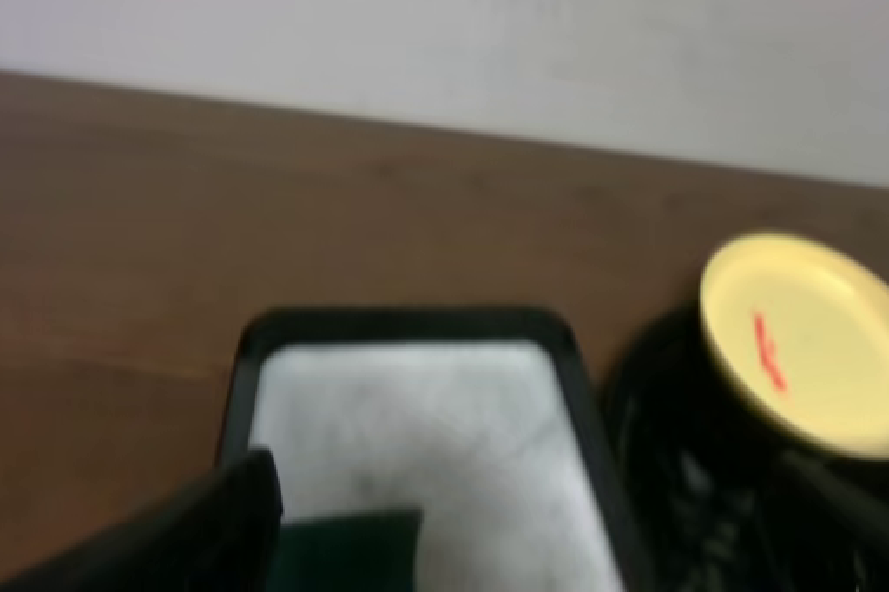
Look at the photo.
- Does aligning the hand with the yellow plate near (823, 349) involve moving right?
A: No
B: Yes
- B
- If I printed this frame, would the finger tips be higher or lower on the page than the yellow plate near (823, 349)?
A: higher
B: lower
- B
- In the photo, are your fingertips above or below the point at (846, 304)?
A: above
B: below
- B
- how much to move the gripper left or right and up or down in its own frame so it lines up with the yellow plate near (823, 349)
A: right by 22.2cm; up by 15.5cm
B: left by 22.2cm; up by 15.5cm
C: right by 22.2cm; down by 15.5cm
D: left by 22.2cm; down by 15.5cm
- C
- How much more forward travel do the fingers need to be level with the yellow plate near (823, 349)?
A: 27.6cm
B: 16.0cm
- A
